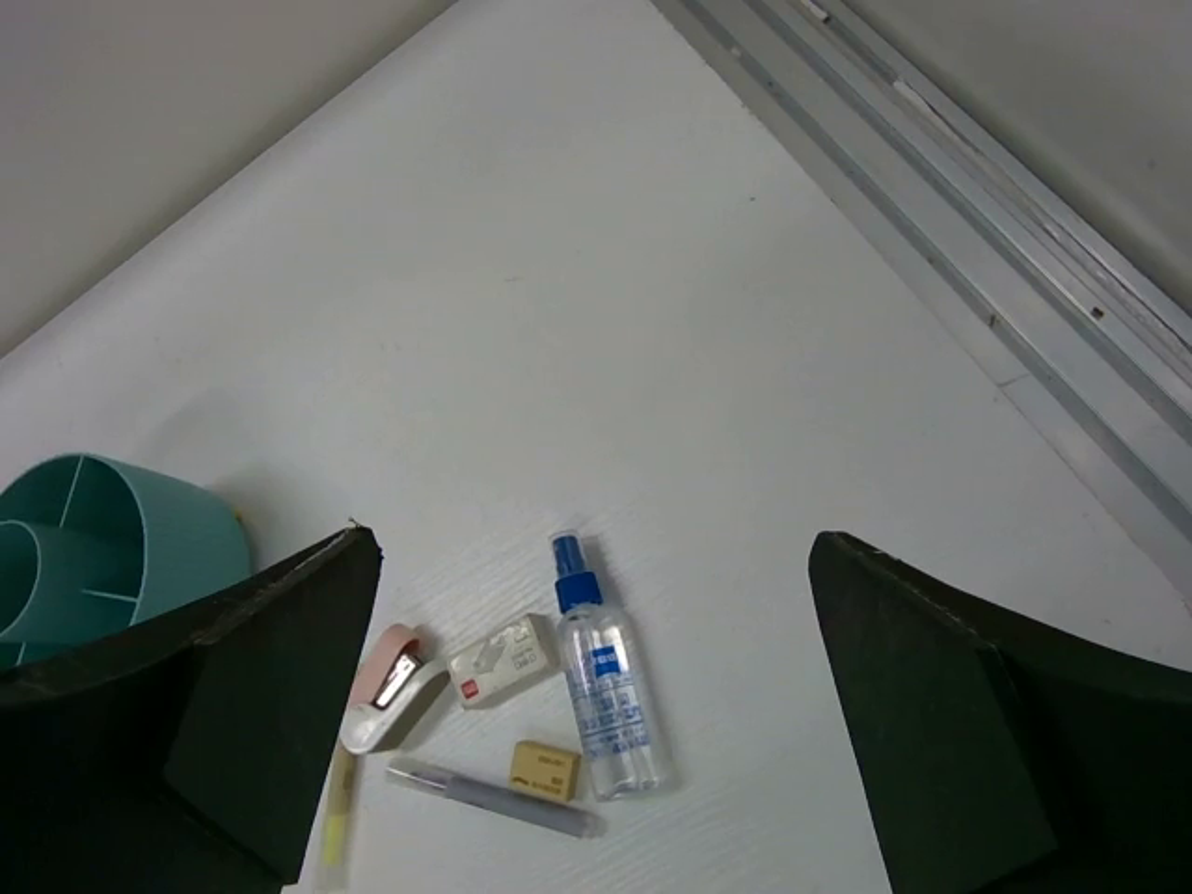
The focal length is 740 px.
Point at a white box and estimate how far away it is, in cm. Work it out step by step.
Location: (503, 660)
Opposite edges: (457, 689), (551, 637)
Apparent size = √((551 - 457)² + (689 - 637)²) = 107 px
Actual size ≈ 5.7 cm
Distance = focal length · actual size / apparent size = 740 · 5.7 / 107 = 39.4 cm
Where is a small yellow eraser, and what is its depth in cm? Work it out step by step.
Location: (544, 768)
Opposite edges: (511, 763), (576, 779)
Apparent size = √((576 - 511)² + (779 - 763)²) = 67 px
Actual size ≈ 3.4 cm
Distance = focal length · actual size / apparent size = 740 · 3.4 / 67 = 37.6 cm
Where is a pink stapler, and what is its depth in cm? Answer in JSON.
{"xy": [392, 686], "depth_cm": 39.2}
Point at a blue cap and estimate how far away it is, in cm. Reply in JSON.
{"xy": [580, 589], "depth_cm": 37.2}
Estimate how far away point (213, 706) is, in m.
0.09
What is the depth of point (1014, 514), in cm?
33.7
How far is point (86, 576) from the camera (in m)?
0.38
